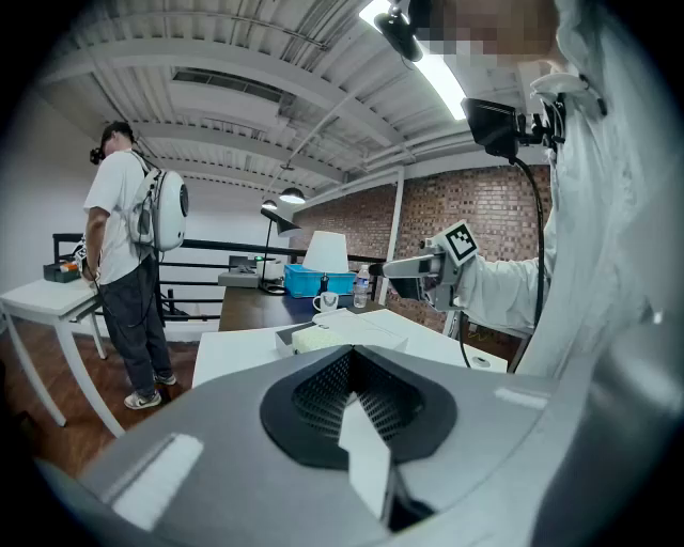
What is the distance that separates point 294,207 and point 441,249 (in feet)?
18.903

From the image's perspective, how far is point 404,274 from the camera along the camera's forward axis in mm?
237

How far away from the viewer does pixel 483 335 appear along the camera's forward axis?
1423mm

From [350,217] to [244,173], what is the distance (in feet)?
10.358

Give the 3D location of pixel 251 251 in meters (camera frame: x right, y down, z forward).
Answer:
(-0.910, -0.201, 1.449)

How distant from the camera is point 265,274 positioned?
3.427 ft

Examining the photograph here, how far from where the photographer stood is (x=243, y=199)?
4336 millimetres

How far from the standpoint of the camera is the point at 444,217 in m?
1.912

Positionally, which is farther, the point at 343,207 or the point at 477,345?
the point at 343,207

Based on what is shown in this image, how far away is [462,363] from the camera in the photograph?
401 mm

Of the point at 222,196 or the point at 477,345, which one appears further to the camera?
the point at 222,196

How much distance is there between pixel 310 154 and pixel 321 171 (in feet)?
1.445

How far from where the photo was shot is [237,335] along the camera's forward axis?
41.2 cm

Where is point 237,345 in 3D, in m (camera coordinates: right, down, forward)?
(-0.290, 0.201, 0.370)

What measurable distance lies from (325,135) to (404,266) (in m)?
2.931

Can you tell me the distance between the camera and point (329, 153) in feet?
8.936

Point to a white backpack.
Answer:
[171,212]

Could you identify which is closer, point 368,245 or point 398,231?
point 398,231

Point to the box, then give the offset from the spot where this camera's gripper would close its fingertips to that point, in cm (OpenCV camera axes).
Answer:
[305, 341], offset (-9.6, 10.2, 22.8)
